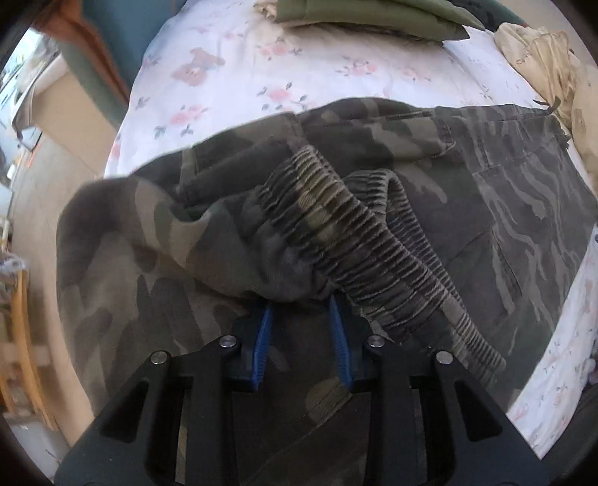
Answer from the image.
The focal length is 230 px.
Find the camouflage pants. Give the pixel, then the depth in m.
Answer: x=429, y=179, 0.158 m
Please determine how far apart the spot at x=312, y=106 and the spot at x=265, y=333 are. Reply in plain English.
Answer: Going straight from the spot at x=312, y=106 to the spot at x=265, y=333 covers 0.180 m.
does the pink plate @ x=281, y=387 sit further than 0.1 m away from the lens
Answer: This image doesn't seem to have a pink plate in it.
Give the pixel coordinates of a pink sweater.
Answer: I'd need a view that shows the pink sweater, and this one doesn't.
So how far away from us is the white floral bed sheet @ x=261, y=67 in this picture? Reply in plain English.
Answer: The image puts the white floral bed sheet @ x=261, y=67 at a depth of 0.189 m.
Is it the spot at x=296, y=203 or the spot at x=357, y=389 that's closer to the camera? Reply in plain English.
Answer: Weighing the spot at x=296, y=203 against the spot at x=357, y=389 for camera distance, the nearer is the spot at x=357, y=389.
